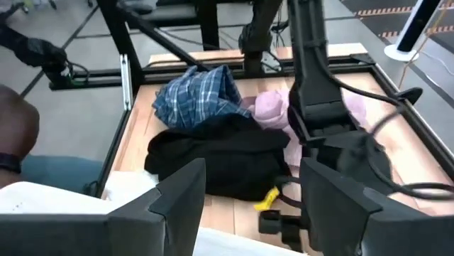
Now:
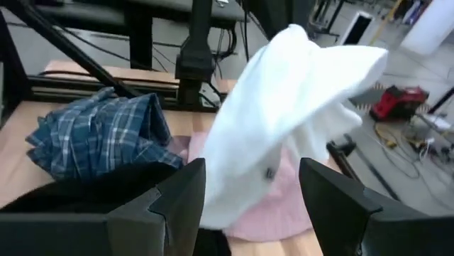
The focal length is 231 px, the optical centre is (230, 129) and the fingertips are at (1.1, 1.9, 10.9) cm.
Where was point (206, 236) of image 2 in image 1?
[270, 159]
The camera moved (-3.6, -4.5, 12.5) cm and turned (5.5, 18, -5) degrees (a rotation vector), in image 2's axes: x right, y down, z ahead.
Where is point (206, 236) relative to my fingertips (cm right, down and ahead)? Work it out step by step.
Same point in image 1: (270, 159)
Lens distortion: small
Corrected for the turn = (270, 159) rotated by (-5.5, -18, 5) degrees = (193, 182)
Shift in y = 182 - 236 = -54 px
Pixels from centre = 182 - 129 = 53 px
Depth = (focal length · move down - pixels from centre · move ahead) / shift = (231 · (-4.5) - 53 · 12.5) / (-54) = (-1039.5 - 662.5) / (-54) = -1702 / (-54) = 31.5 cm
Right of the camera = (x - centre x) · depth / focal length = (206 - 230) · 31.5 / 231 = -3.3 cm
Down from the camera = (y - centre y) · depth / focal length = (236 - 129) · 31.5 / 231 = 14.6 cm
From the fingertips = (right, down, depth) - fingertips = (-3.3, 14.6, 31.5) - (1.1, 1.9, 10.9) = (-4.4, 12.7, 20.6) cm
Would the fingertips close on that exact spot? no
